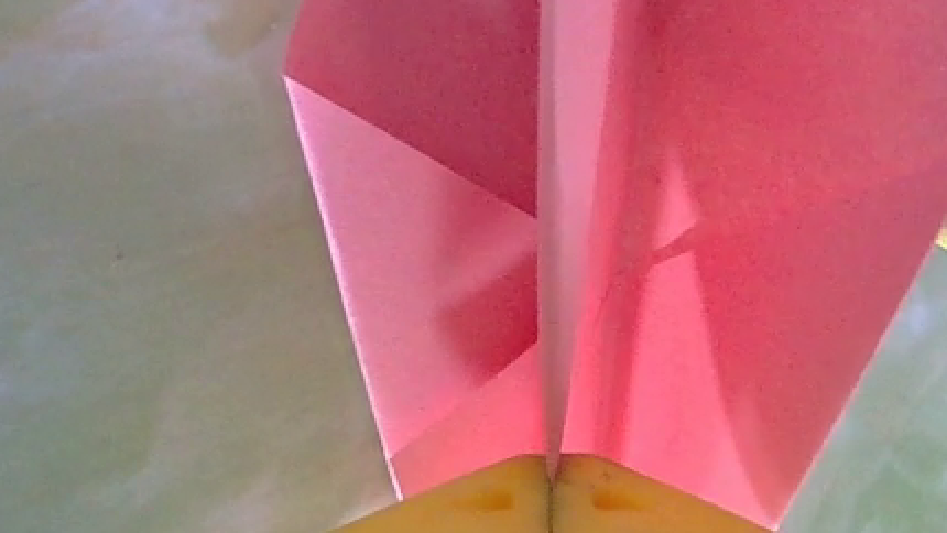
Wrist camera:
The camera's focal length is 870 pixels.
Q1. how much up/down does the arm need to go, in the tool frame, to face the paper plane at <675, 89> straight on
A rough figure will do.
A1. Up 3 cm

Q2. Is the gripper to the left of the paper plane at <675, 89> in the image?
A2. Yes

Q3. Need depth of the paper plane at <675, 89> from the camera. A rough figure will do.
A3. 11 cm

